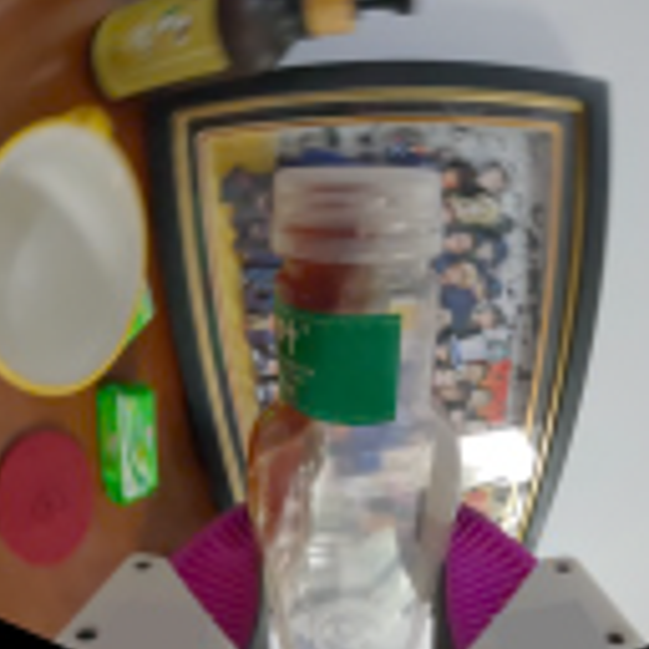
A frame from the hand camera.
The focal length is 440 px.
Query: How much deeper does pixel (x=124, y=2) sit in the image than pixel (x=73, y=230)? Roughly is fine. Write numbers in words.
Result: five centimetres
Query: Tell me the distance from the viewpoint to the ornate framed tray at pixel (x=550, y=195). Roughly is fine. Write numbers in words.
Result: twenty-nine centimetres
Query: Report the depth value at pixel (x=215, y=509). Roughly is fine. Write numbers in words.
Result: forty-three centimetres
